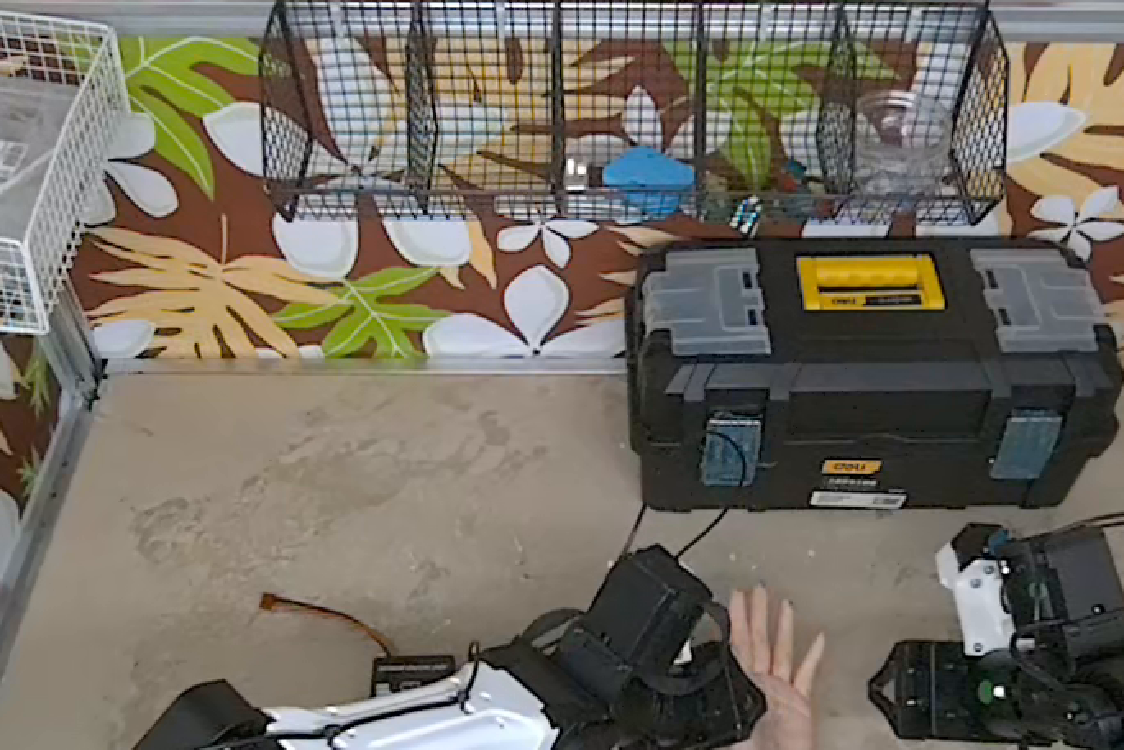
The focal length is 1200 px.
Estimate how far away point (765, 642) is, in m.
0.94
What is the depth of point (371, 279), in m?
1.20
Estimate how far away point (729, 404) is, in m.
0.99
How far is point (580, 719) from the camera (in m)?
0.67
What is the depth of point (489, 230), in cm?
115.2
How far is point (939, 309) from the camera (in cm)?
103.3
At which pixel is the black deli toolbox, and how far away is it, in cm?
(765, 375), 98.7 cm
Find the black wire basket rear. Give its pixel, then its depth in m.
(562, 84), 0.984 m
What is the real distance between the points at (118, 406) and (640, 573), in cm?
72.7
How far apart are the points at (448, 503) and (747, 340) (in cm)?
32.4
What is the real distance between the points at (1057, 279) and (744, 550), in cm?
36.5
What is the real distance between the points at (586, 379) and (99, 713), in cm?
55.2
